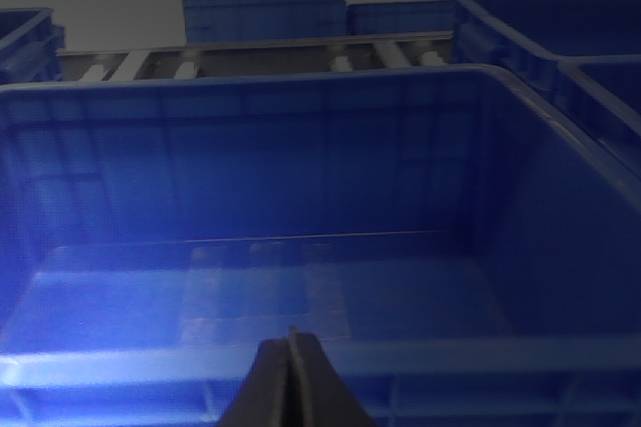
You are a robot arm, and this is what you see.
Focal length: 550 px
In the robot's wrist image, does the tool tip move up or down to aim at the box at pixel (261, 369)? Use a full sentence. For pointing at the box at pixel (261, 369), the required shift in the wrist image is up.
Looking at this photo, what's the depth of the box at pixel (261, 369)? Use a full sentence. In this image, the depth of the box at pixel (261, 369) is roughly 9.7 centimetres.
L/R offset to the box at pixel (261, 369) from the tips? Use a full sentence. The left/right displacement of the box at pixel (261, 369) relative to the tool tip is 0.6 centimetres left.
